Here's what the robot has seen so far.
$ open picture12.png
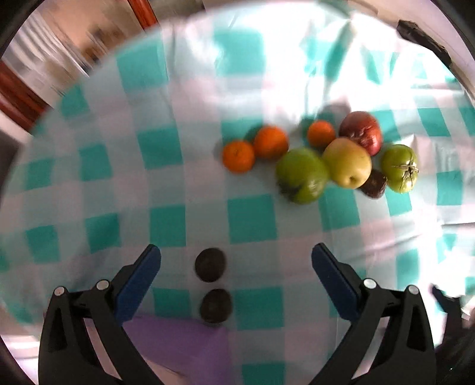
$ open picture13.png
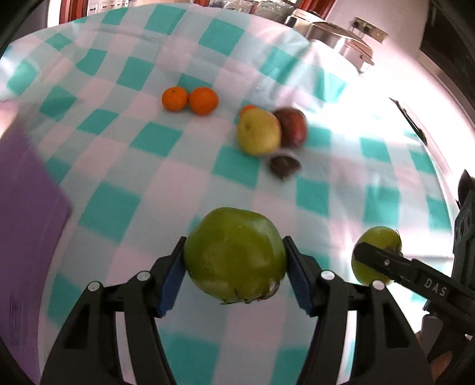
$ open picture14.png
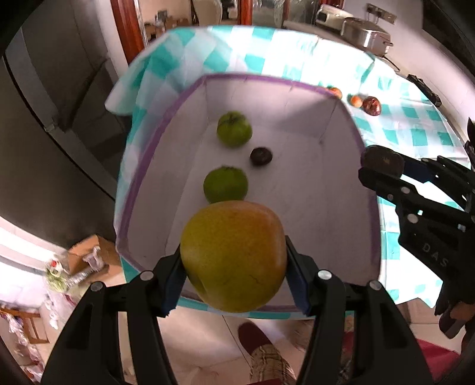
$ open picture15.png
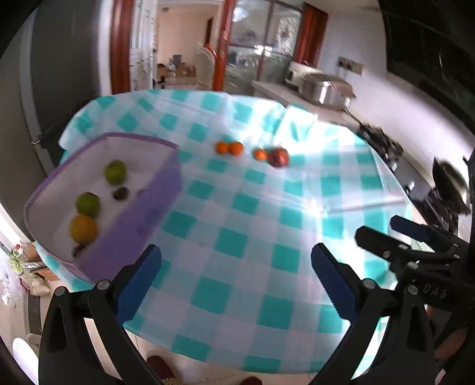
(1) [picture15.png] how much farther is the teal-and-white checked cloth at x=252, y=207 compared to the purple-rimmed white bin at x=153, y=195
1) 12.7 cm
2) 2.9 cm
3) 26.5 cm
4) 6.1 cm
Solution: 1
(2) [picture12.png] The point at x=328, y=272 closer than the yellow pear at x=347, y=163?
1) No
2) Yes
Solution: 2
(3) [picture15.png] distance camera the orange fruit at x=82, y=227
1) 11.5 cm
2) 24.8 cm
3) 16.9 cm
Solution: 2
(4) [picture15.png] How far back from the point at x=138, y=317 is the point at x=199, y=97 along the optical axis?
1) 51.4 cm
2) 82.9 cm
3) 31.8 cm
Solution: 3
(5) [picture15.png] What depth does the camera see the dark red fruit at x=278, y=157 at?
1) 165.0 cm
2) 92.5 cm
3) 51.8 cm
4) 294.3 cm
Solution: 3
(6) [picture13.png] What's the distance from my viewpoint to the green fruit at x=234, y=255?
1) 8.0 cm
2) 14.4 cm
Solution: 1
